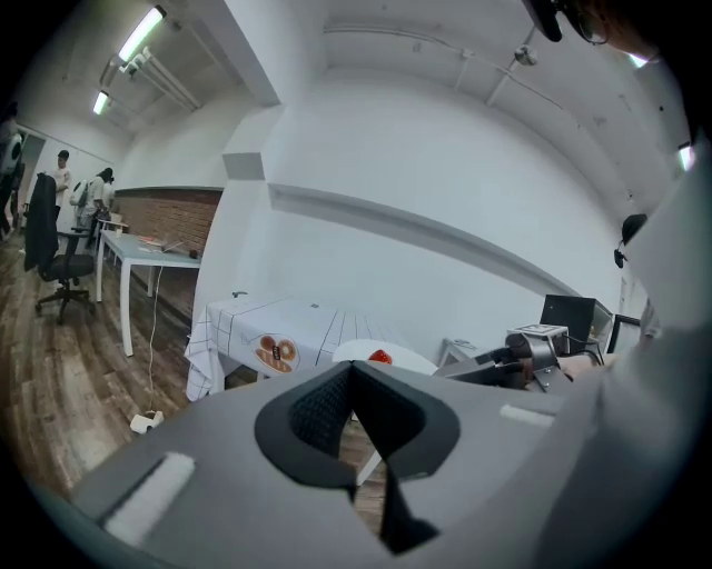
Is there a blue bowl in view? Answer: no
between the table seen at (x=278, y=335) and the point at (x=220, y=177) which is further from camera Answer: Measured from the camera, the farther of the table seen at (x=278, y=335) and the point at (x=220, y=177) is the point at (x=220, y=177).
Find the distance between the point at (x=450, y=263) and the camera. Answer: Looking through the camera, the point at (x=450, y=263) is about 109.4 cm away.
